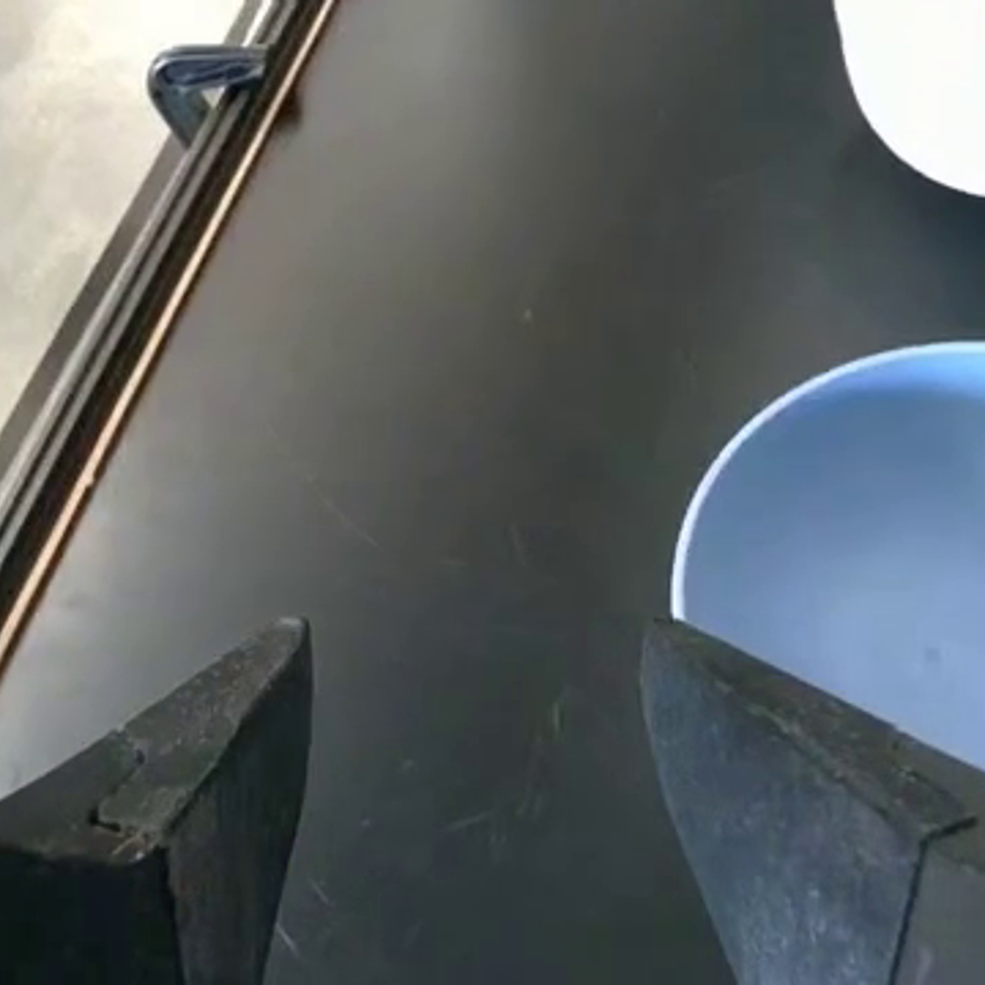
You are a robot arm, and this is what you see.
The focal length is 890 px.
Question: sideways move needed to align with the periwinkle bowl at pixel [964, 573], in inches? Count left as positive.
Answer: -6.8

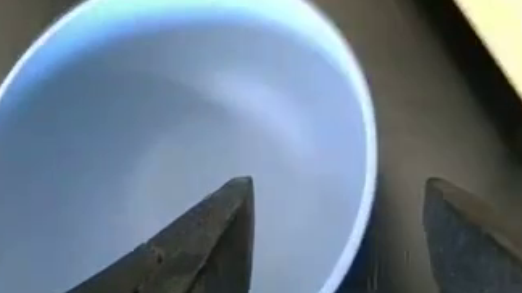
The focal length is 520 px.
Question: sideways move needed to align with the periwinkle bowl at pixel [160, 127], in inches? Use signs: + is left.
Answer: 2.9

